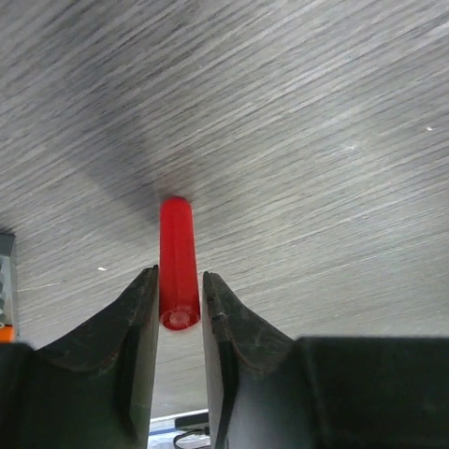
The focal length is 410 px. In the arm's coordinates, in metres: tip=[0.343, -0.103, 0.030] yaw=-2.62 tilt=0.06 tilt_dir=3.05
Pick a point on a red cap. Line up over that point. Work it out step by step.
Red cap: pixel (177, 234)
Spot straight below the gripper: (177, 242)
Offset right in the picture ≈ 0.000 m
Offset up in the picture ≈ 0.028 m
Picture right, in the arm's axes = (cos(yaw), sin(yaw)) = (cos(-2.62), sin(-2.62)) = (-0.867, -0.498)
Picture up, in the arm's axes = (-sin(yaw), cos(yaw)) = (0.498, -0.867)
Move = offset right × picture right + offset up × picture up = 0.000 × (-0.867, -0.498) + 0.028 × (0.498, -0.867) = (0.014, -0.024) m
Target = tip + move = (0.343, -0.103) + (0.014, -0.024) = (0.357, -0.127) m
Distance to move = √(0.014² + (-0.024)²) = 0.028 m
Lined up to begin with (within 0.02 m)? 0.028 ≥ 0.02, so no
